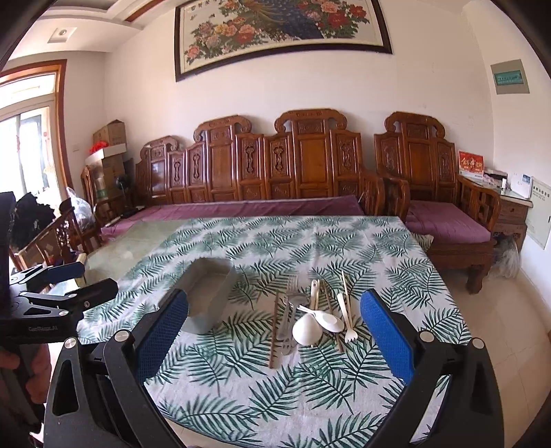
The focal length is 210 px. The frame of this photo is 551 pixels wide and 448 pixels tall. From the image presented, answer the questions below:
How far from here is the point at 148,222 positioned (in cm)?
105.2

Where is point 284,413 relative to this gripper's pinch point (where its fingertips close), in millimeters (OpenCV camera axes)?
(14, 228, 99)

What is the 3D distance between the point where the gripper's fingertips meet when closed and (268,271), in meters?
0.446

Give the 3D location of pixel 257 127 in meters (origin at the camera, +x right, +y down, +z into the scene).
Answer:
(-0.127, -0.811, 1.498)

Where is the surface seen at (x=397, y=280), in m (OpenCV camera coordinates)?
(0.310, 0.120, 0.461)

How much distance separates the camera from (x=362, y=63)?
1.099 metres

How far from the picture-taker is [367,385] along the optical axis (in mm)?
247

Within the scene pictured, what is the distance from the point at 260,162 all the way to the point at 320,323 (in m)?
1.363

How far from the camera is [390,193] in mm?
1000

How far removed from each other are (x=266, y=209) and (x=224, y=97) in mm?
1029

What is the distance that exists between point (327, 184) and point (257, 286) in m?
1.117

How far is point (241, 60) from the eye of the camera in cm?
127.7

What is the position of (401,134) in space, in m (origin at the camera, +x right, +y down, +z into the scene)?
(0.915, -0.703, 1.210)

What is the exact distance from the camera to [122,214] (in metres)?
1.625

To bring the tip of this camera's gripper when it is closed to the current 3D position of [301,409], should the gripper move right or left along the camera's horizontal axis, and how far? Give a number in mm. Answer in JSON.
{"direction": "right", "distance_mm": 40}

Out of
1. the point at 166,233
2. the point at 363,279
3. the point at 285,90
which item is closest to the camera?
the point at 363,279

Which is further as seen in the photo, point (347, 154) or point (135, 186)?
point (135, 186)

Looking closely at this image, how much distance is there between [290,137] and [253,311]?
1.319 m

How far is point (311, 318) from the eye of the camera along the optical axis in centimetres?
37.0

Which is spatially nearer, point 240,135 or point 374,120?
point 374,120

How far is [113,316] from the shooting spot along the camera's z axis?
413 mm

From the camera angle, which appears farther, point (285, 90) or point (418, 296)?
point (285, 90)

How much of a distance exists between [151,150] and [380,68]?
2.144 metres

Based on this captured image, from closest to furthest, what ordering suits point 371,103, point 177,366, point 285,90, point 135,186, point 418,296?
point 177,366 → point 418,296 → point 371,103 → point 285,90 → point 135,186

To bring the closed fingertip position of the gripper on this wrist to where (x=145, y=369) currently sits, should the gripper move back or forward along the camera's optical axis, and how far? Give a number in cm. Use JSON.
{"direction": "back", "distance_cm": 6.6}

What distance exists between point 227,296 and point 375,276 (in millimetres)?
371

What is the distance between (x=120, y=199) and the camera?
1656 mm
